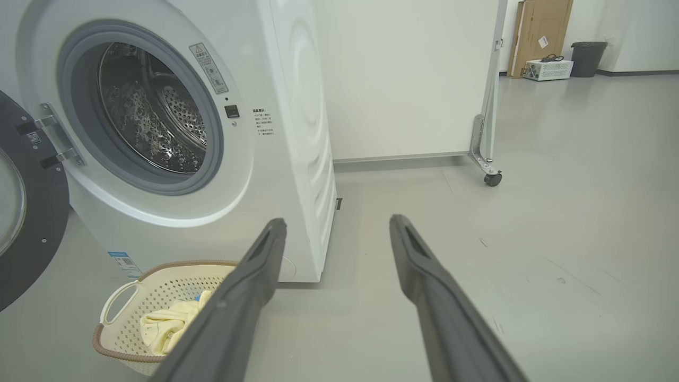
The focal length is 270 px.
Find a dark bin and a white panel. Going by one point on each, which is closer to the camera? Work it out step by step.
Dark bin: pixel (588, 59), depth: about 238.1 cm
White panel: pixel (414, 79), depth: about 98.6 cm
Compare the depths: 98.6 < 238.1
Closer to the camera: white panel
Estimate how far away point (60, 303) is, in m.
0.743
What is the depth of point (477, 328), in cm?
6.6
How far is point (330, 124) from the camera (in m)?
1.081
